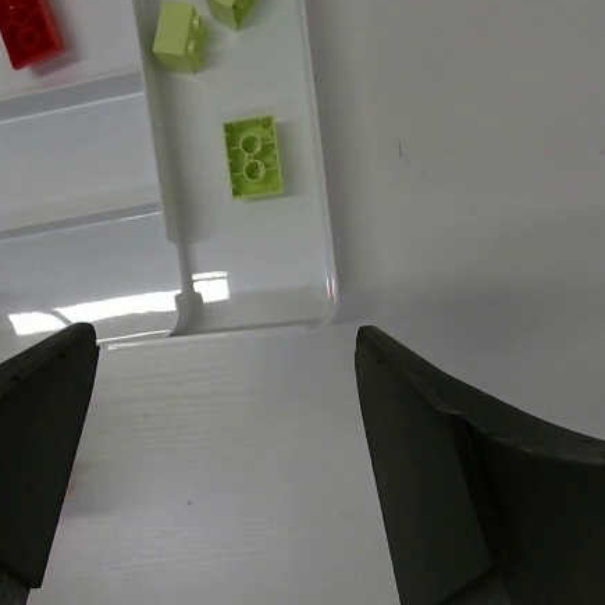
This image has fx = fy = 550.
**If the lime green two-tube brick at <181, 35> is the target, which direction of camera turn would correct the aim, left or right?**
left

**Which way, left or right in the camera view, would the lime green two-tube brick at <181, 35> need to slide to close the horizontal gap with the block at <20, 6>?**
left

